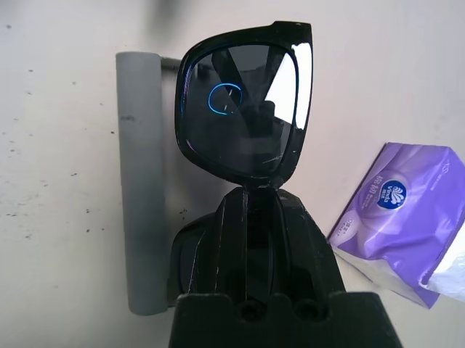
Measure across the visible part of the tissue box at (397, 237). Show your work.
True size ≈ 13.5 cm
Opposite edges: (397, 143), (397, 292)
Size in pixels = 292 - 143 = 149 px
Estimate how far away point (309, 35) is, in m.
0.109
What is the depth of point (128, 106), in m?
0.155
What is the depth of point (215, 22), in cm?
18.3
